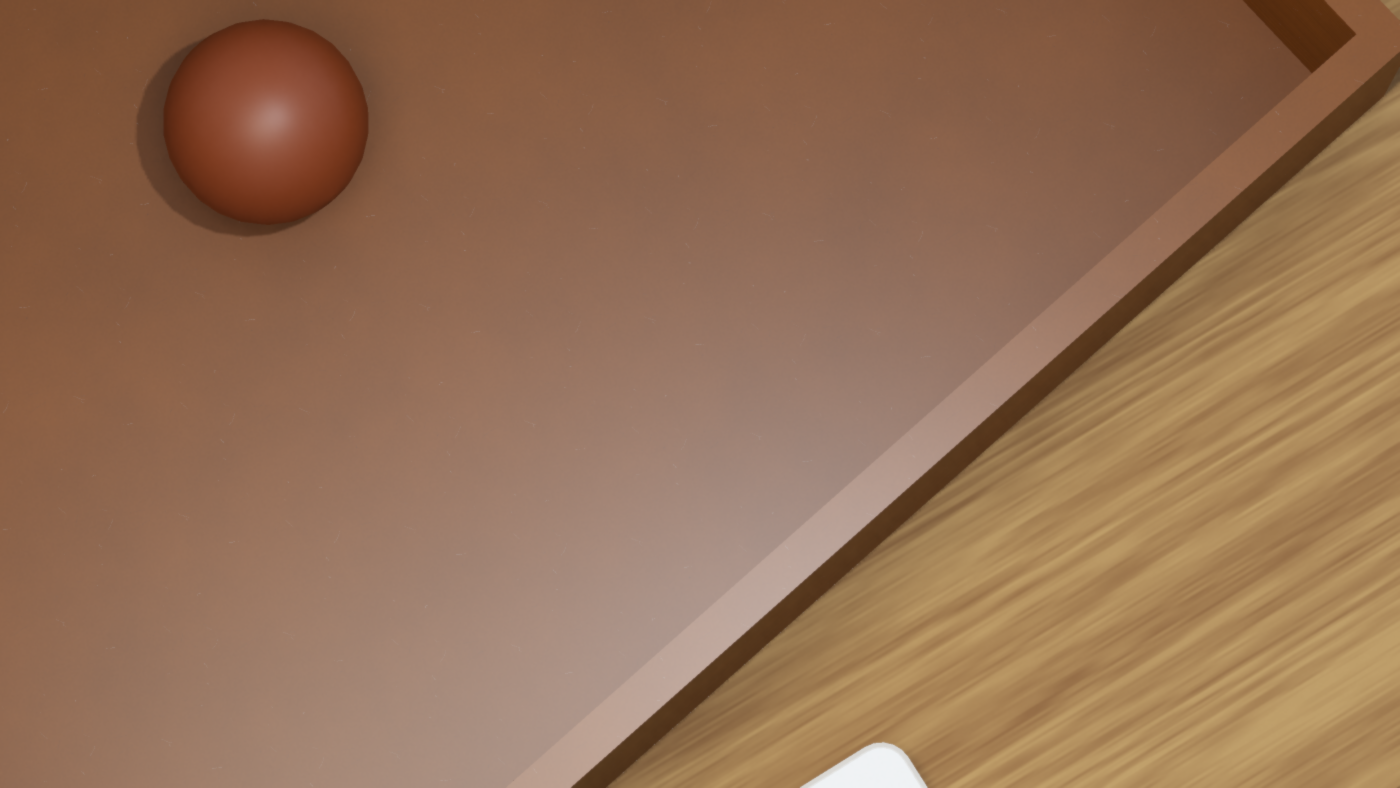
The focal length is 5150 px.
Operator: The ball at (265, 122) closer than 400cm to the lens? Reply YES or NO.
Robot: YES
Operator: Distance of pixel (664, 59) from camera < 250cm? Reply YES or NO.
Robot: YES
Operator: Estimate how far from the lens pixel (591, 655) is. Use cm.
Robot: Approx. 168cm
